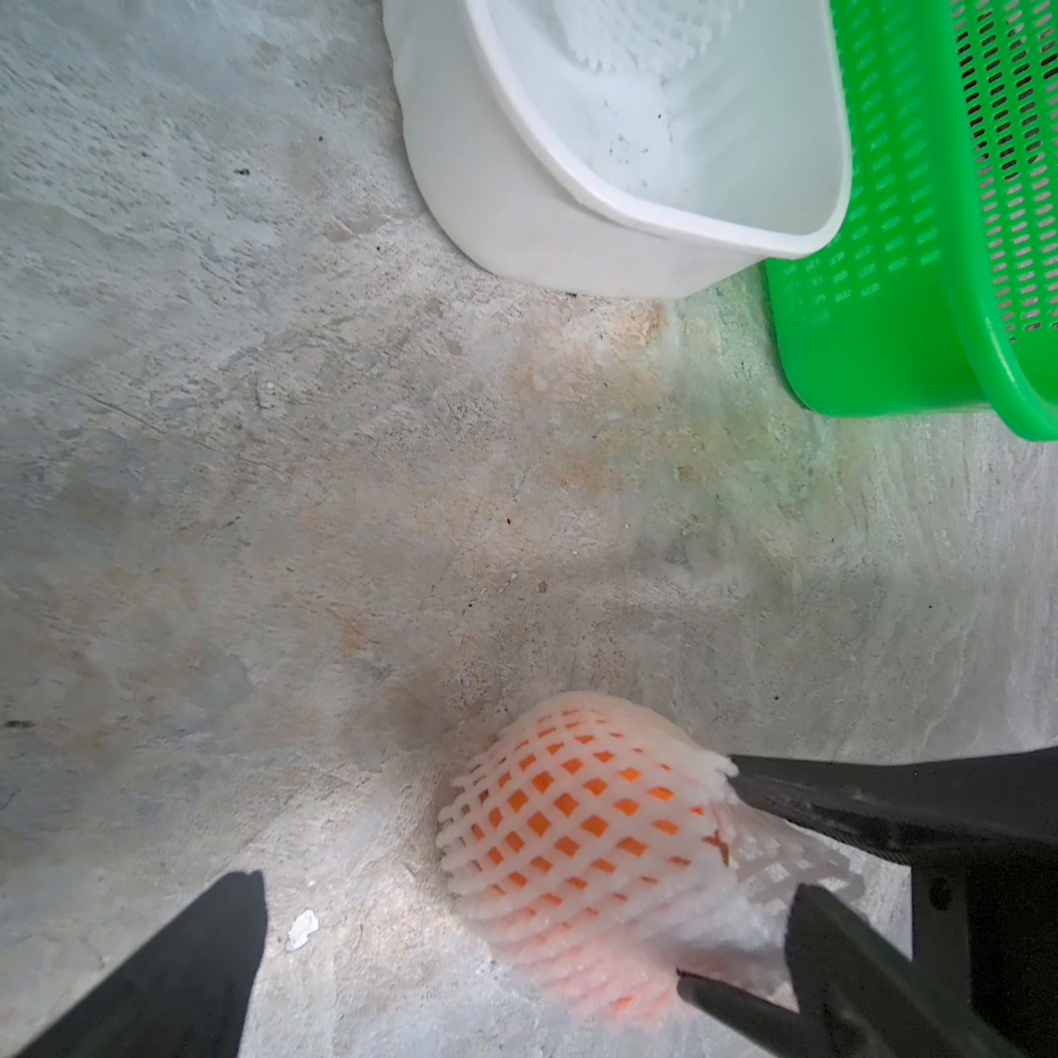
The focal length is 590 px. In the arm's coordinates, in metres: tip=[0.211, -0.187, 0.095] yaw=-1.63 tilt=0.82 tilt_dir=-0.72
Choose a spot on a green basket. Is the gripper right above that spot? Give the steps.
Green basket: at (983, 288)
Where the gripper would land: (368, 791)
Gap right in the image ≈ 0.163 m
Gap up in the image ≈ 0.143 m
Image right, in the arm's axes = (cos(yaw), sin(yaw)) = (cos(-1.63), sin(-1.63)) = (-0.059, -0.998)
Image up, in the arm's axes = (-sin(yaw), cos(yaw)) = (0.998, -0.059)
Move = gap right × image right + gap up × image up = 0.163 × (-0.059, -0.998) + 0.143 × (0.998, -0.059) = (0.133, -0.171) m
Target = tip + move = (0.211, -0.187) + (0.133, -0.171) = (0.344, -0.358) m
Distance to move = √(0.133² + (-0.171)²) = 0.217 m
Lined up (within 0.02 m)? 0.217 ≥ 0.02, so no
